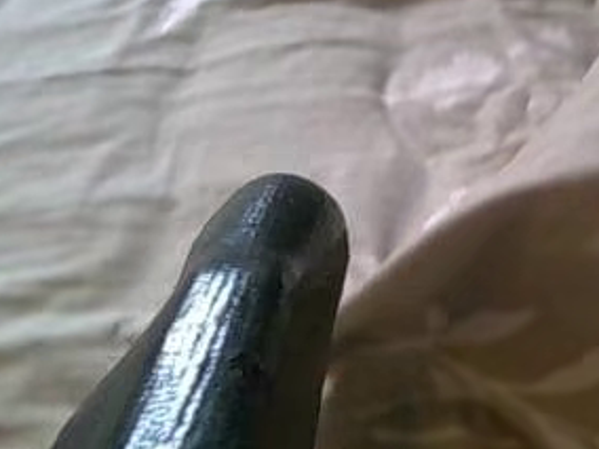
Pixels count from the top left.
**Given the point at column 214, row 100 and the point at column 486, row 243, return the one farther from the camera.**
The point at column 214, row 100.

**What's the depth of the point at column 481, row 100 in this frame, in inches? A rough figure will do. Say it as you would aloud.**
Twenty-one inches.

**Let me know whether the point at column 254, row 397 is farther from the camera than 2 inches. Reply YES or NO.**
YES.

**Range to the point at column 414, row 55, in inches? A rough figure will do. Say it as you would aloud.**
Twenty-two inches.

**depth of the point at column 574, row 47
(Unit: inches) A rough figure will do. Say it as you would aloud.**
Twenty-two inches.

